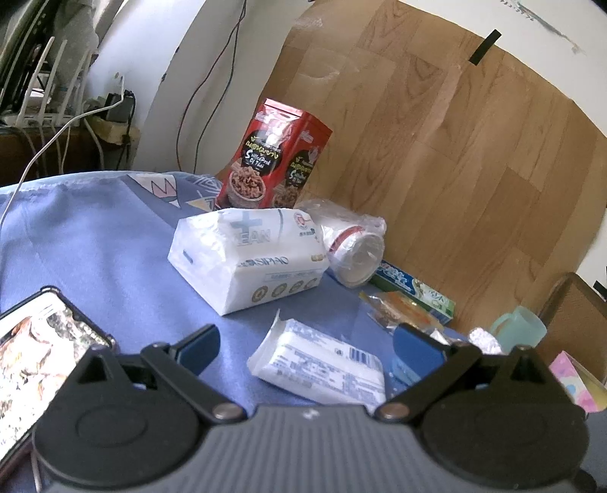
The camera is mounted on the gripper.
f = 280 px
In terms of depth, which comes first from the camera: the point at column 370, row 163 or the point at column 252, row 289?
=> It's the point at column 252, row 289.
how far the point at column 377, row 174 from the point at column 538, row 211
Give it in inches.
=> Approximately 13 inches.
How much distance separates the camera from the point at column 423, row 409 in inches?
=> Around 2 inches.
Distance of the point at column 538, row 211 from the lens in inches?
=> 16 inches, roughly.
